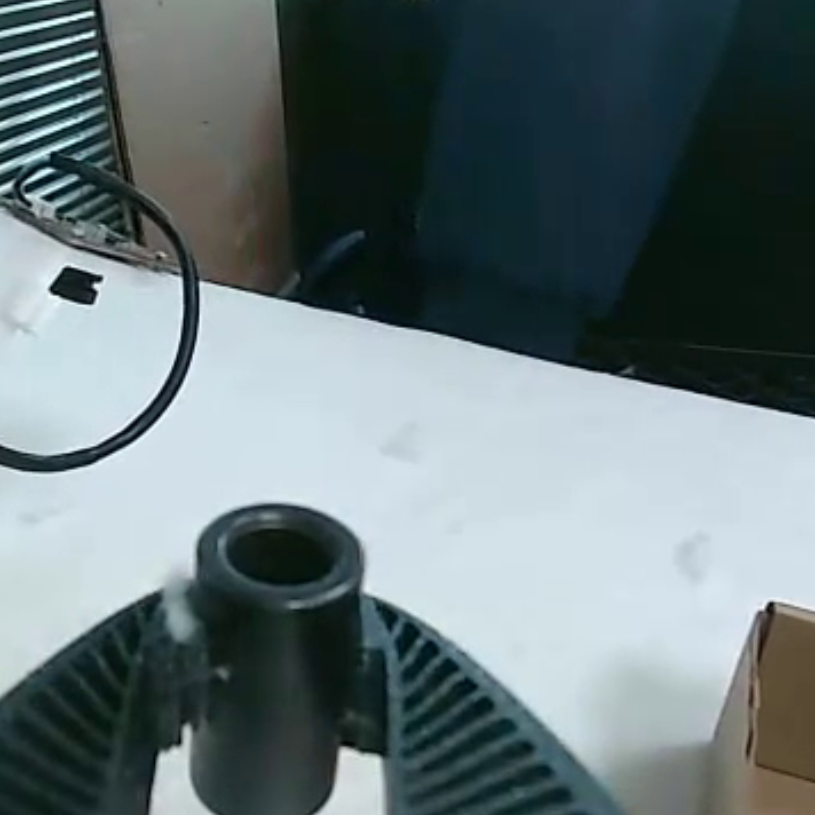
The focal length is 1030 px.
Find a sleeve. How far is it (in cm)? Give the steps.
Location: (275, 658)
Edge pixels: (204, 667), (360, 667)
Span in the image = 360 − 204 = 156 px
True span ≈ 1.8 cm
Distance from the camera = focal length × true span ÷ span in the image = 1030 × 1.8 ÷ 156 = 11.9 cm
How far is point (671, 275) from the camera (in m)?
0.60
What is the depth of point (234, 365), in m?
0.46
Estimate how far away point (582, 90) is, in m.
0.46
